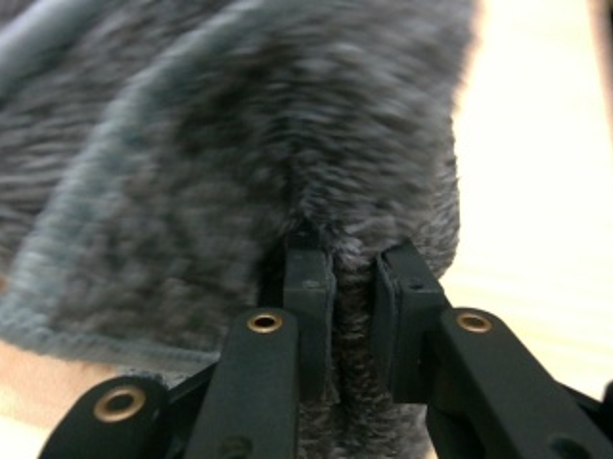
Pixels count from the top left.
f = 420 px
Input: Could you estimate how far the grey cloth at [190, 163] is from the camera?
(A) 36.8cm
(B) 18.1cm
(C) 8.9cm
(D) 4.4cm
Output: C
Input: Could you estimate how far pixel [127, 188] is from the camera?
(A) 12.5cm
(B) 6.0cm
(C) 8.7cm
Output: C
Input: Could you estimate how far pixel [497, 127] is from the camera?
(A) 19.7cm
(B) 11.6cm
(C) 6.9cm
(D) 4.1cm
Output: A
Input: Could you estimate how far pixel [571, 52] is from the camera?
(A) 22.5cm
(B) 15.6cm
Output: A
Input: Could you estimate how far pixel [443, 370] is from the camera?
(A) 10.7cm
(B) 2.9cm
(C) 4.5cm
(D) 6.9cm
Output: D
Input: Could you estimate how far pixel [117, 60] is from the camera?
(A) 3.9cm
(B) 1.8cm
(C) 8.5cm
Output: C
